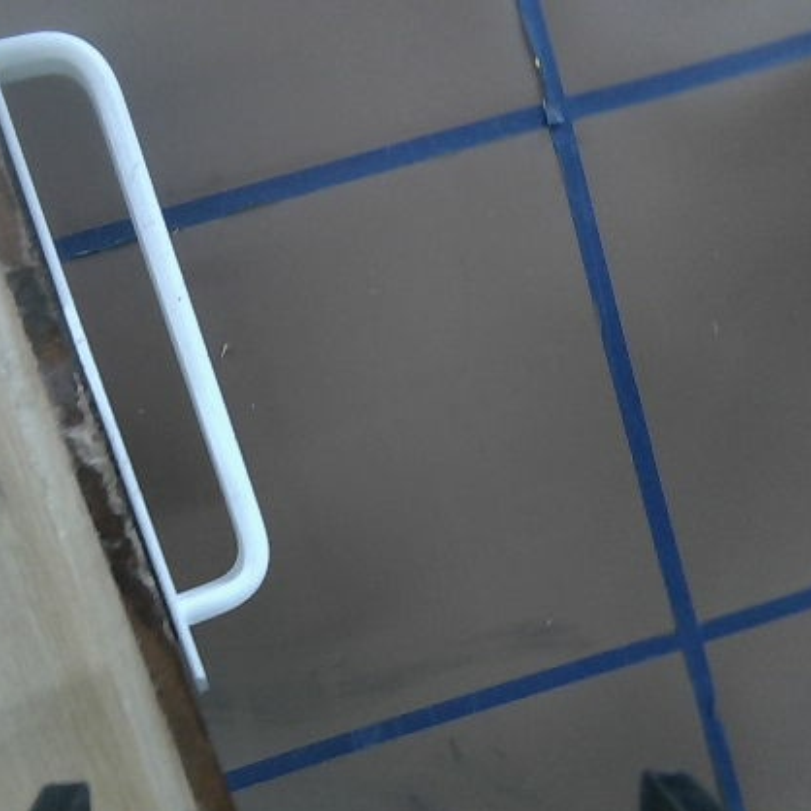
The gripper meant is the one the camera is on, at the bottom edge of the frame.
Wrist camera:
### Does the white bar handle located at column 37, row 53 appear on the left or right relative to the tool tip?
left

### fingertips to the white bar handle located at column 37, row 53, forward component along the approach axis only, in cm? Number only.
9.5

